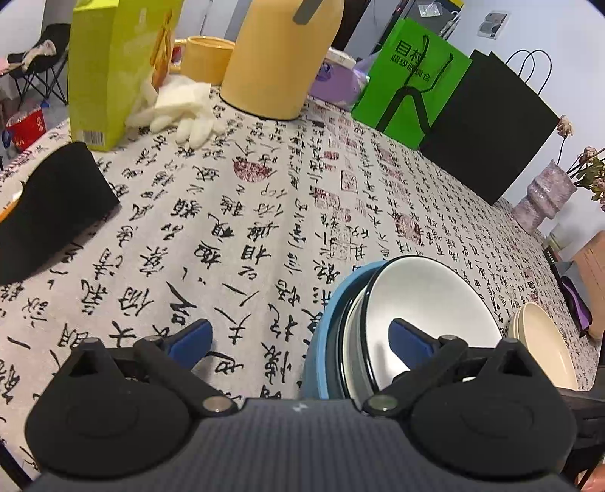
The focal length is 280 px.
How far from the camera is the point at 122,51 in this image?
17.1cm

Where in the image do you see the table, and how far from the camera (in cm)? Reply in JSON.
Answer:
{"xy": [264, 212], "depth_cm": 26.1}

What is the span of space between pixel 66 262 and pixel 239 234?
146mm

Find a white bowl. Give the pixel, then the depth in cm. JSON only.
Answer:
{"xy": [427, 302], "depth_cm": 16.3}

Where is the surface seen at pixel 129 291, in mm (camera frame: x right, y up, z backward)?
(-114, -26, -163)

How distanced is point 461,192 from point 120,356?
69.8 centimetres

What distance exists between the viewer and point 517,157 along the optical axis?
0.538m

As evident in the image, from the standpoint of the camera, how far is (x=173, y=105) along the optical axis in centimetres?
27.6

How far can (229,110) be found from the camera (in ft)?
1.251

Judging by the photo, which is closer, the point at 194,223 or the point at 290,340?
the point at 290,340

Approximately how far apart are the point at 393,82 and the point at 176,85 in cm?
44.3

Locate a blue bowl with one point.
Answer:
(321, 340)

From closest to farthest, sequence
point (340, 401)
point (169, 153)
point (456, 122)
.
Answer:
point (340, 401)
point (169, 153)
point (456, 122)

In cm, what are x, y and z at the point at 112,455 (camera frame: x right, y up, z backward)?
(-3.7, -4.0, -3.5)

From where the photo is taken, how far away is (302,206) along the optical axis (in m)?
0.295

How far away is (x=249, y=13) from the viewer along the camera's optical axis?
29.9cm

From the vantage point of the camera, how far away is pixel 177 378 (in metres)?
0.068

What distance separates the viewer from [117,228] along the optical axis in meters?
0.186

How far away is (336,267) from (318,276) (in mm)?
25

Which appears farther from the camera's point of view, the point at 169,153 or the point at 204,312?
the point at 169,153
